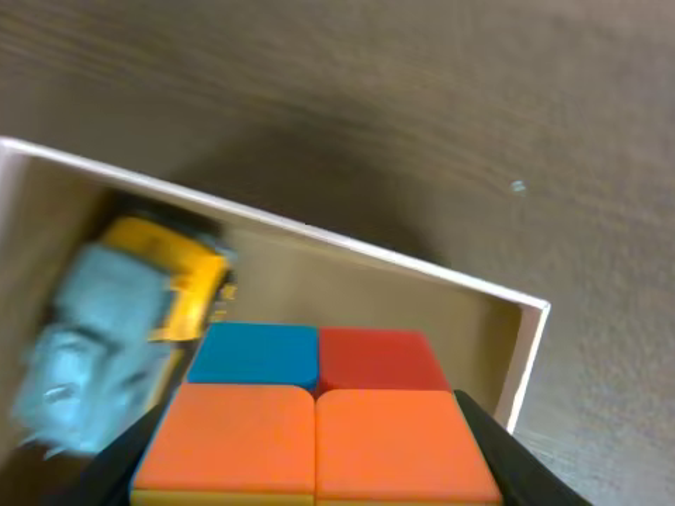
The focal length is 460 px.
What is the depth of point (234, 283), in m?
0.24
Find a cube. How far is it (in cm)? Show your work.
Location: (400, 457)
Edge pixels: (317, 447), (477, 447)
Apparent span = 477 - 317 = 160 px
Actual span: about 2.5 cm
Depth = focal length * actual span / apparent span = 460 * 2.5 / 160 = 7.2 cm
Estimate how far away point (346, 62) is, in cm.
24.9
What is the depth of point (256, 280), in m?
0.24
